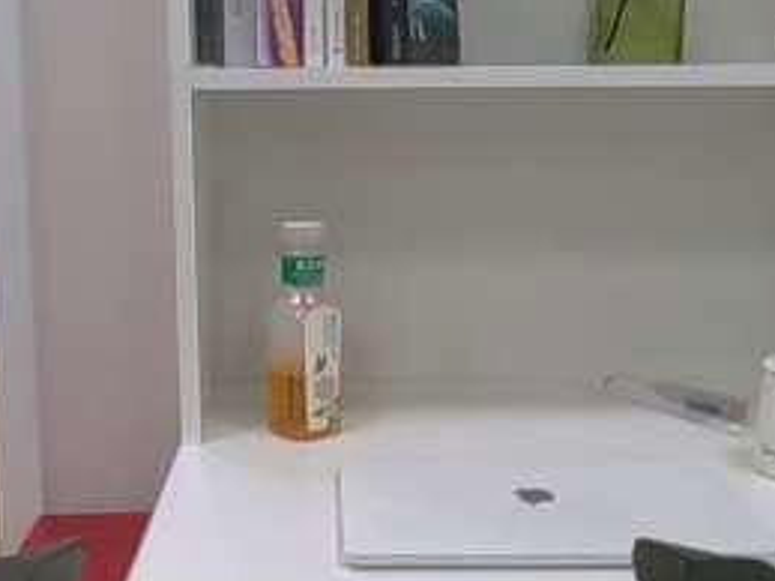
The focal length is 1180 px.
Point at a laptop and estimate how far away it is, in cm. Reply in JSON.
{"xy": [405, 513], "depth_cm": 89.4}
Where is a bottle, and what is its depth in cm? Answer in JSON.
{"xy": [306, 327], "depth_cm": 108.5}
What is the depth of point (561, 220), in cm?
129.6
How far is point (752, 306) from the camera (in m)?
1.307
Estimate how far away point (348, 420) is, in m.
1.173
